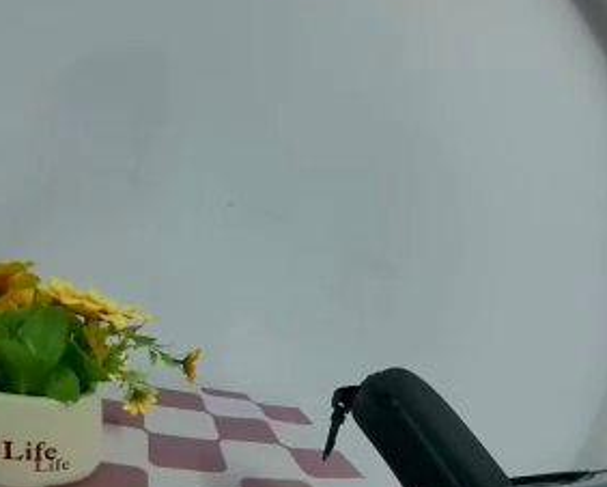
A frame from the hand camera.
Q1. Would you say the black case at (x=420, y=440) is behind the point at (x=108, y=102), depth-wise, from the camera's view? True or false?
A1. false

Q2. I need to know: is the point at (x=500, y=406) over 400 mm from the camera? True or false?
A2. true

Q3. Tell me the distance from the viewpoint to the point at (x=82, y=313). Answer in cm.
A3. 19.3 cm

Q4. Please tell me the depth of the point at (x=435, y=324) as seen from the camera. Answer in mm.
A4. 744 mm

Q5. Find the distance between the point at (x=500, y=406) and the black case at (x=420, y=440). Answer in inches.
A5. 40.6 in

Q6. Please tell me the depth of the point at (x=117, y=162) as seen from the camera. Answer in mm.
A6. 449 mm

